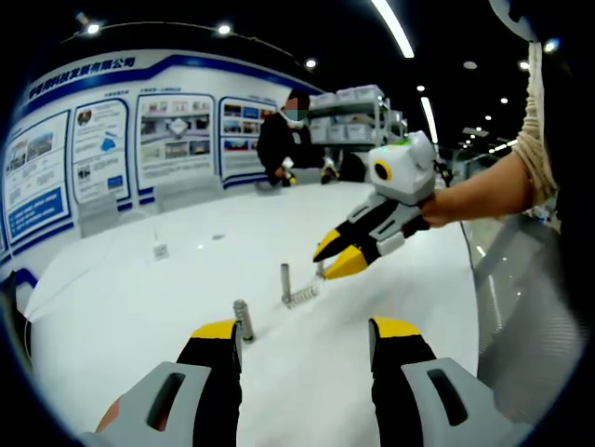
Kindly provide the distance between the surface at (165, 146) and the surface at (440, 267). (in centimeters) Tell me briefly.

Roughly 229.1 centimetres.

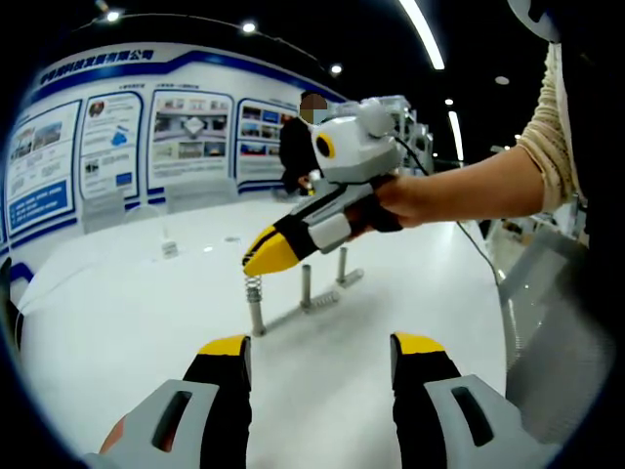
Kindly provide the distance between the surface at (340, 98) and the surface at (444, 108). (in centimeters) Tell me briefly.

Roughly 243.9 centimetres.

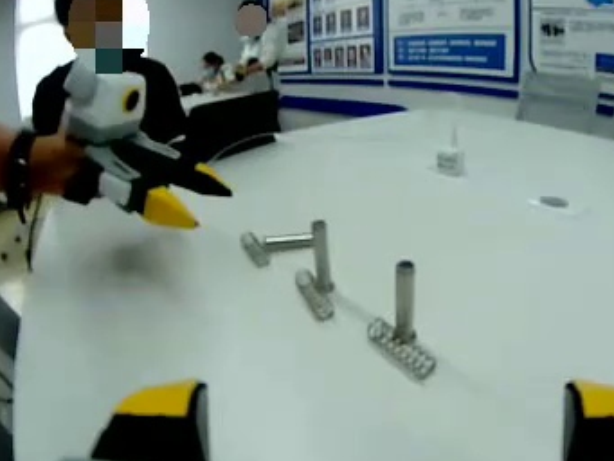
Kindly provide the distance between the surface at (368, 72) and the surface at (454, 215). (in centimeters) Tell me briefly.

Roughly 297.6 centimetres.

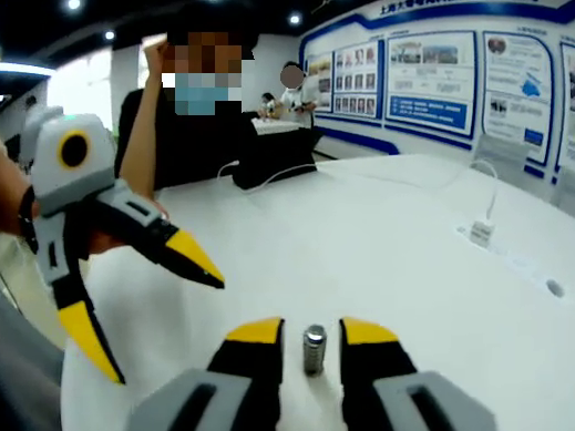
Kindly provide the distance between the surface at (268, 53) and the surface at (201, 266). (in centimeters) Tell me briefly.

Roughly 495.0 centimetres.

